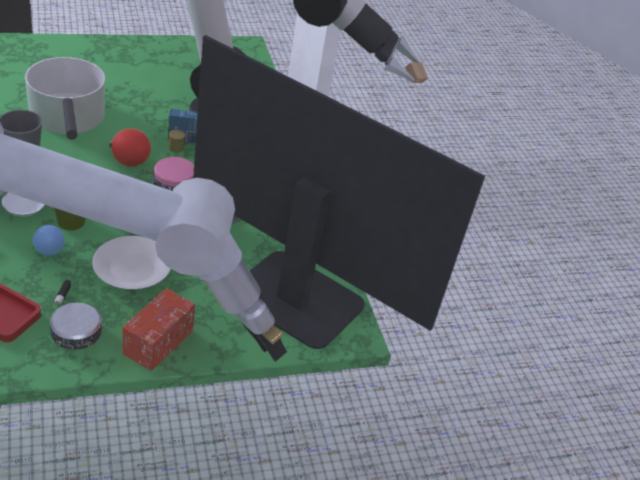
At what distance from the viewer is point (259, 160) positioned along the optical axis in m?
1.507

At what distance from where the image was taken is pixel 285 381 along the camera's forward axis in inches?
102.63

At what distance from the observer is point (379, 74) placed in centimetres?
407.8

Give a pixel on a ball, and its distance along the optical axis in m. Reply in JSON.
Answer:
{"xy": [48, 240], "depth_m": 1.588}

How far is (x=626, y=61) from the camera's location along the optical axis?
4491 mm

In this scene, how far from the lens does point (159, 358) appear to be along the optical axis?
57.55 inches

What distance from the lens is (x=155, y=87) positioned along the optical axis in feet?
6.924

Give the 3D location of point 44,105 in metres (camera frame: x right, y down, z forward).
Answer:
(-0.596, -0.291, 1.870)

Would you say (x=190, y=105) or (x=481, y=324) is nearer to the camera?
(x=190, y=105)

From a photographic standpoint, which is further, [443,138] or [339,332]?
[443,138]

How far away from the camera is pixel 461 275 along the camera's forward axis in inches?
121.66

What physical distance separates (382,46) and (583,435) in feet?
4.887

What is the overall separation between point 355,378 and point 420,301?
1.253 meters

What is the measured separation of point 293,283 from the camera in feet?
5.162

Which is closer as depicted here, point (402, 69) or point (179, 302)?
point (179, 302)

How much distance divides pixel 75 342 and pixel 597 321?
2.089m

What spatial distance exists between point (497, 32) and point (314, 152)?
11.335ft

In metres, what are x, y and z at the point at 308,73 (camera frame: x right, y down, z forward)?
(-0.039, -0.572, 2.969)

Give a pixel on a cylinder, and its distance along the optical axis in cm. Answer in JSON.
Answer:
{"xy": [176, 141], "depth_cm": 190.5}
